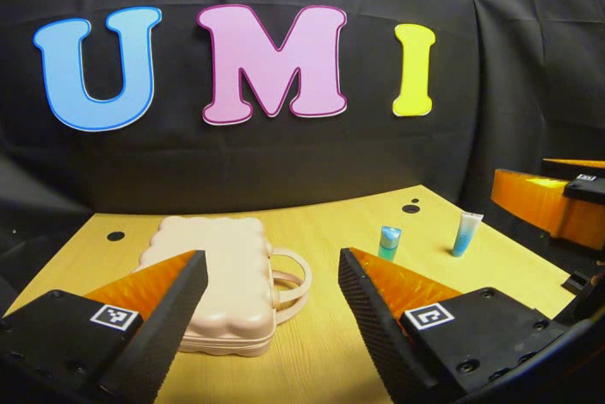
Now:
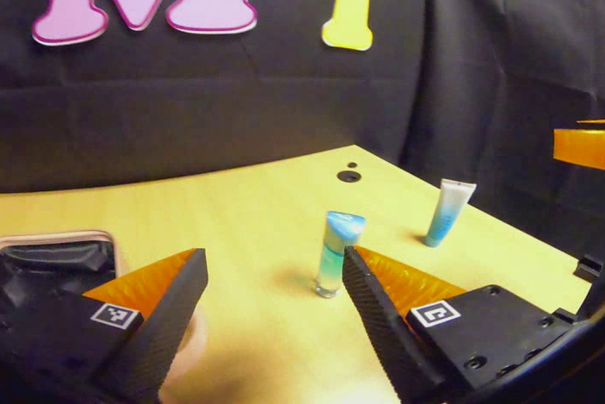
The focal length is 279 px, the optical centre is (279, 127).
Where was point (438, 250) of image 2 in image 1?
[459, 259]
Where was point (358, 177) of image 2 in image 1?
[417, 209]
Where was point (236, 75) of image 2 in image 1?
[335, 141]
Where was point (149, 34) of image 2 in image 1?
[279, 118]
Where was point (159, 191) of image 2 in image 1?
[278, 217]
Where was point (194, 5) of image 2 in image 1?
[306, 99]
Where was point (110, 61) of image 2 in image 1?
[253, 135]
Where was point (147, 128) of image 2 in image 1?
[274, 175]
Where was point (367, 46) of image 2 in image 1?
[427, 111]
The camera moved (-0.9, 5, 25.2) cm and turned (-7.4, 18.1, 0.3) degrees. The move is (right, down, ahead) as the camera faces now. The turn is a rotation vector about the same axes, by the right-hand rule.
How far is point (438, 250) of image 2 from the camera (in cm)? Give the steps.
Match in image 1: (459, 259)
Lens distortion: too large to triangulate
Depth ≈ 33.9 cm
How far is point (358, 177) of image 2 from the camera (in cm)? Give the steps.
Match in image 1: (417, 209)
Lens distortion: too large to triangulate
Depth ≈ 58.1 cm
